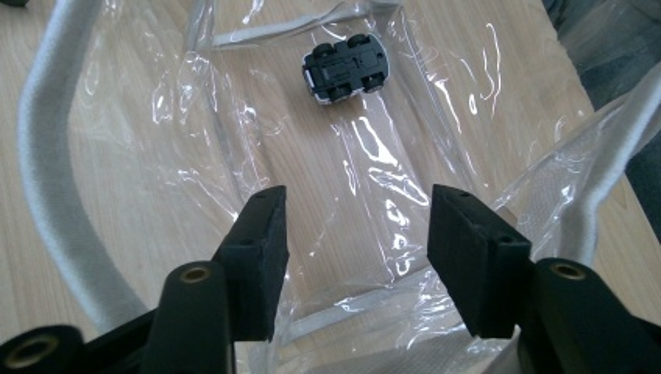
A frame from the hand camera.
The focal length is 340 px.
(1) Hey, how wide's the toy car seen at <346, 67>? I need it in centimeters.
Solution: 4.2
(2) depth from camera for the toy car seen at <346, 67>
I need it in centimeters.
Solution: 25.1
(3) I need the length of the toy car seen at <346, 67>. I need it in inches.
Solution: 2.5
